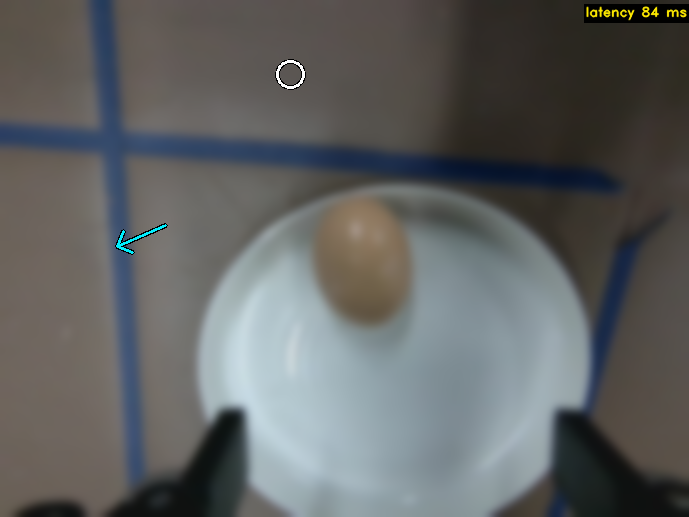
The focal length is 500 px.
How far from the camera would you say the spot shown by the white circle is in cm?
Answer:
20.8
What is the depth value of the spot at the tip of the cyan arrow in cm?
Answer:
23.5
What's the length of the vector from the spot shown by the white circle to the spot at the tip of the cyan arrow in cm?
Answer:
11.4
